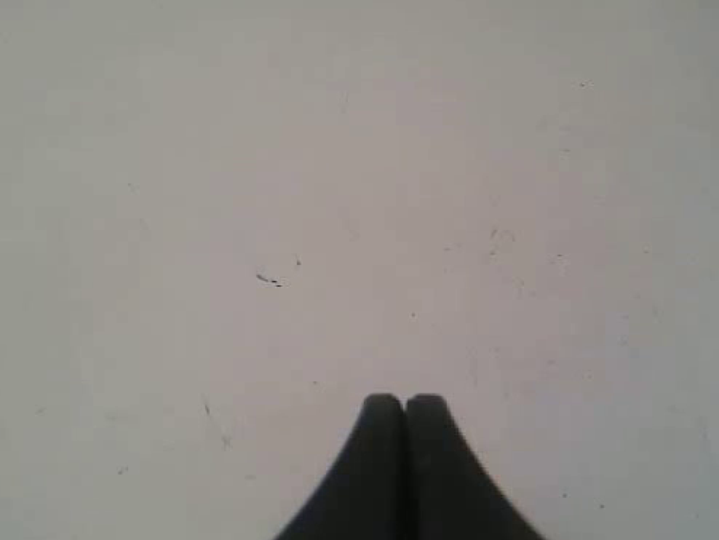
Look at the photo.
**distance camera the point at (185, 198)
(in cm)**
36.9 centimeters

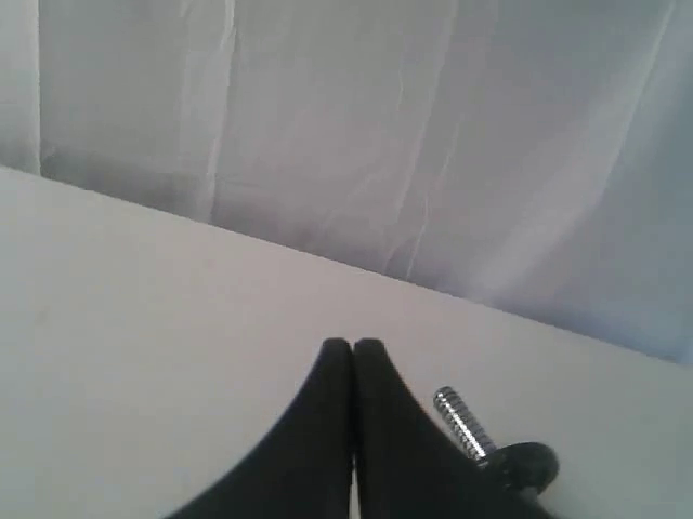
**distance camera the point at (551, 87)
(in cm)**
66.5 centimeters

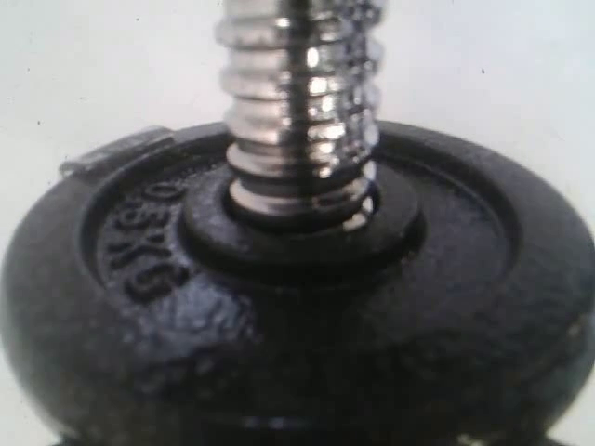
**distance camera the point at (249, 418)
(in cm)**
6.3 centimeters

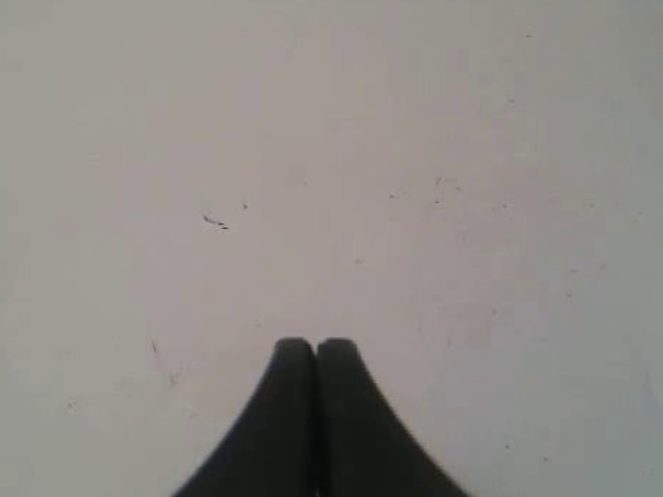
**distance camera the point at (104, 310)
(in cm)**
29.0 centimeters

